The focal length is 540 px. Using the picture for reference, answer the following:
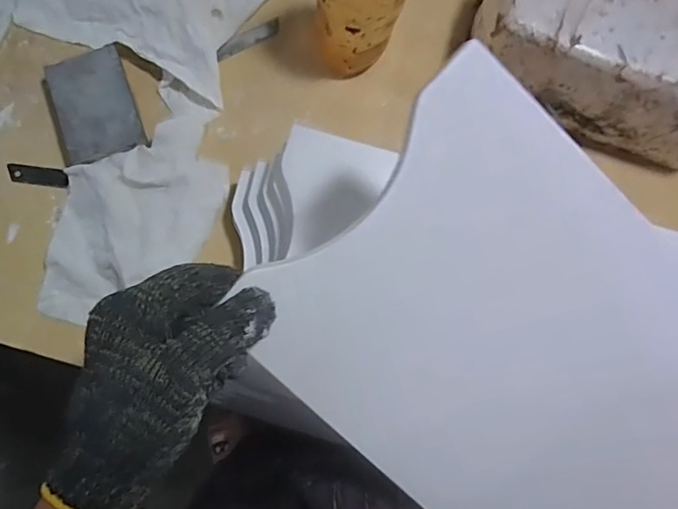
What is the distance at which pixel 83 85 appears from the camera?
46.3 cm

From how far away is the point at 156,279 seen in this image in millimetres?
269

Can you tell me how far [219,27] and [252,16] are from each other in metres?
0.04

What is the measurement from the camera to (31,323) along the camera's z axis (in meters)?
0.43

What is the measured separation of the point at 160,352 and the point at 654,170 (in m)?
0.48

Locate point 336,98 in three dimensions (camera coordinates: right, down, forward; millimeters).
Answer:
(-7, -148, 510)

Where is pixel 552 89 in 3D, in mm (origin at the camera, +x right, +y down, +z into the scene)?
(171, -137, 472)

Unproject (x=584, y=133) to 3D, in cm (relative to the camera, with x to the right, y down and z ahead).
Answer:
(21.4, -10.9, 51.5)

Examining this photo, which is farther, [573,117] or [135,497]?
[573,117]

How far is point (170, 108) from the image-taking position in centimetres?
48.6

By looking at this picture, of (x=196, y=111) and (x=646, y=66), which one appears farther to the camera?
(x=196, y=111)

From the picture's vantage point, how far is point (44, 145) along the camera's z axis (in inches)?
18.33

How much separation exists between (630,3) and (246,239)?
34.7 centimetres

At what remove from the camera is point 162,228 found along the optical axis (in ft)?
1.41

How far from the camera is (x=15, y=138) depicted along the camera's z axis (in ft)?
1.52

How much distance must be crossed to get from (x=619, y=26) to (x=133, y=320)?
41.6cm

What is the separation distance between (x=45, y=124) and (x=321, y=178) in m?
0.28

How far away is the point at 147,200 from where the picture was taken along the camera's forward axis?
16.92 inches

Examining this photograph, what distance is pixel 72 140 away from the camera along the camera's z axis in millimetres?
451

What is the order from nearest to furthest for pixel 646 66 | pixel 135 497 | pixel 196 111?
pixel 135 497
pixel 646 66
pixel 196 111

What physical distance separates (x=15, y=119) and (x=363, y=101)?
0.33m

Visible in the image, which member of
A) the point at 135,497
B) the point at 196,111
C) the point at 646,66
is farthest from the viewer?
the point at 196,111

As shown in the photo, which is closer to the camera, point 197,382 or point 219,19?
point 197,382
